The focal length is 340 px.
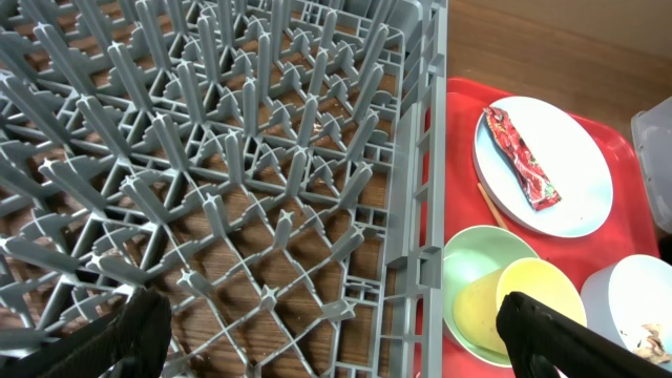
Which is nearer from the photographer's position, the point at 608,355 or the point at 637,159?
the point at 608,355

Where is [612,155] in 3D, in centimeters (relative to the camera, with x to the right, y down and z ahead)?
(37.3, -4.6, 45.6)

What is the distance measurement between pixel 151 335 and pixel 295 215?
0.239 metres

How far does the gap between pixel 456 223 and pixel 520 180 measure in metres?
0.100

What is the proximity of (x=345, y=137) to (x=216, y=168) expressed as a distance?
0.138 meters

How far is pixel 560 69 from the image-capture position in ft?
1.668

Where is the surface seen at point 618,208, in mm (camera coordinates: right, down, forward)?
(354, 23, 423)

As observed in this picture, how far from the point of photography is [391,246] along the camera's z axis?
310 mm

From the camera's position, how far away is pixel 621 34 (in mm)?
551

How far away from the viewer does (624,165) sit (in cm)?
44.7

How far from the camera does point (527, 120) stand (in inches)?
17.15

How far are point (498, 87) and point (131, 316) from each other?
500 millimetres

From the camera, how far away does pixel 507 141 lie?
1.302 ft

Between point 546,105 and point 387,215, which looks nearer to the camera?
point 387,215

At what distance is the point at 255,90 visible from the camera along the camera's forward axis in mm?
282

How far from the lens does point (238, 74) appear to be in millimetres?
368

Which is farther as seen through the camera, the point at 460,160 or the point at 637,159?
the point at 637,159

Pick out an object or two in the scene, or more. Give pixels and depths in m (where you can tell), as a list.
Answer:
- grey rack (264, 158): 0.319 m
- red snack wrapper (522, 158): 0.397 m
- yellow cup (541, 299)
- green bowl (458, 265): 0.344 m
